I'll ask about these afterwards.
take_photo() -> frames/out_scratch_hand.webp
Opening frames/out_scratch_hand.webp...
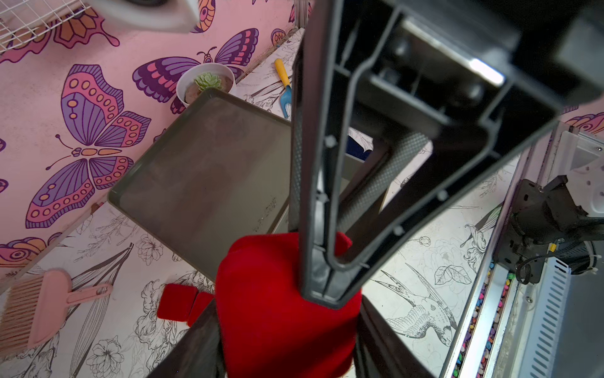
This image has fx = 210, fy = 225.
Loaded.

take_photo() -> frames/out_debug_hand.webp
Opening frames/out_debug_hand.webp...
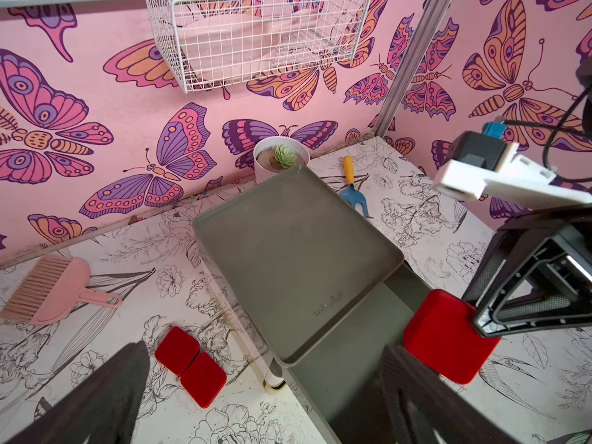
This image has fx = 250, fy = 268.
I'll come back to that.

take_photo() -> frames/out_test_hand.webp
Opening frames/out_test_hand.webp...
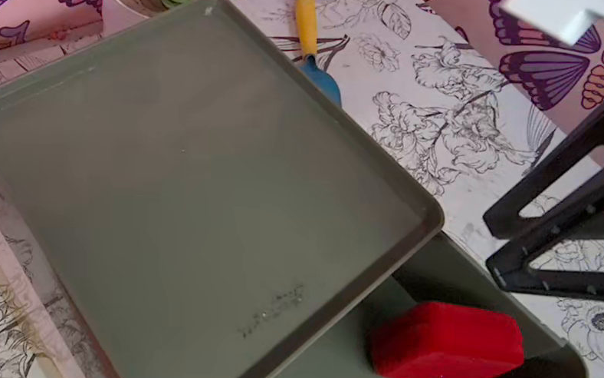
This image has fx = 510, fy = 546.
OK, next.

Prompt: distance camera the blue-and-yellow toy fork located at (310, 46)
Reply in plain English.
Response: The blue-and-yellow toy fork located at (310, 46) sits about 67.0 cm away.

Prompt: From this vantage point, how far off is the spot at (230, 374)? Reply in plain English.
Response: Its depth is about 23.5 cm.

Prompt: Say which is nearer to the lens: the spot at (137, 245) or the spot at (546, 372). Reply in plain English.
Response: The spot at (137, 245) is closer.

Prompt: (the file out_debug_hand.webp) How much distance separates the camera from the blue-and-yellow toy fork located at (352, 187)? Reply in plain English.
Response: 67.5 cm, roughly.

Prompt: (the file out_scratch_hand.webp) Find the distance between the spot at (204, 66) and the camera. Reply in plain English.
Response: Its depth is about 48.7 cm.

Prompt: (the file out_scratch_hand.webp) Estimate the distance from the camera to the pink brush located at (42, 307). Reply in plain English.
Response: The pink brush located at (42, 307) sits about 39.4 cm away.

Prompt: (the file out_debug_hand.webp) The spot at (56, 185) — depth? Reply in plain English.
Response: About 41.5 cm from the camera.

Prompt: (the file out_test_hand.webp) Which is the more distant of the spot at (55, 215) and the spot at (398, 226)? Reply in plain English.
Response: I'd go with the spot at (398, 226).

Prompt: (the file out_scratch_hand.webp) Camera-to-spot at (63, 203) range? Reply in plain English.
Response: Around 45.4 cm.

